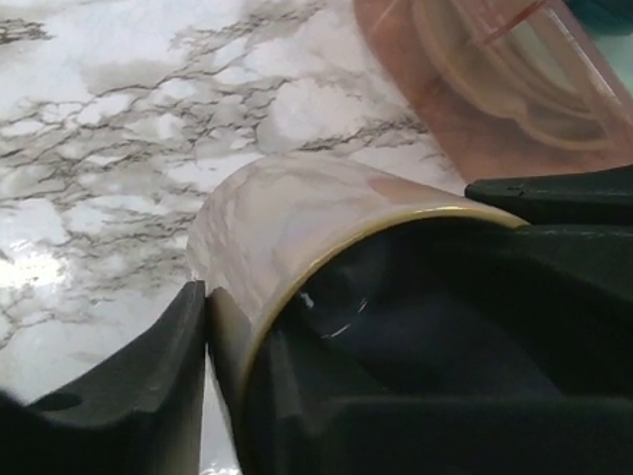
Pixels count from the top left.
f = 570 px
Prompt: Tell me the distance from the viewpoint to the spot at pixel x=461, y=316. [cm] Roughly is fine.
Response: approximately 18 centimeters

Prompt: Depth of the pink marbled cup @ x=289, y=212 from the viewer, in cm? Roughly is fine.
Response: approximately 14 centimeters

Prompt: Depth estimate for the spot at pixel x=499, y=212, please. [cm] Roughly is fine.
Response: approximately 12 centimeters

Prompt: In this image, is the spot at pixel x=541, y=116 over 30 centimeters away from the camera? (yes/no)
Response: yes

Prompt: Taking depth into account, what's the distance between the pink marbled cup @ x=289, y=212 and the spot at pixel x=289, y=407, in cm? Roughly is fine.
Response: approximately 7 centimeters

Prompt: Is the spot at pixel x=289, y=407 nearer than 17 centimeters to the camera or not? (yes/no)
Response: yes

